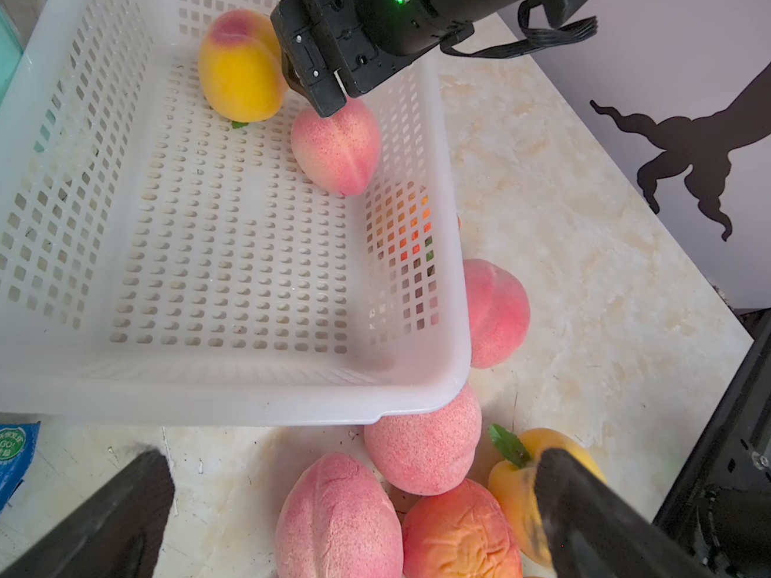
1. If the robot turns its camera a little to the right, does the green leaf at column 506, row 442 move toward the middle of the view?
yes
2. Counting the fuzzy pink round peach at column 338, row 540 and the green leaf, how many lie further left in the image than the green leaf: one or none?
one
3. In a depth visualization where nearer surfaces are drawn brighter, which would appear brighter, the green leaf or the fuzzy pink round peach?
the fuzzy pink round peach
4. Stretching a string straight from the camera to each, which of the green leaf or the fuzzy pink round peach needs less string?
the fuzzy pink round peach
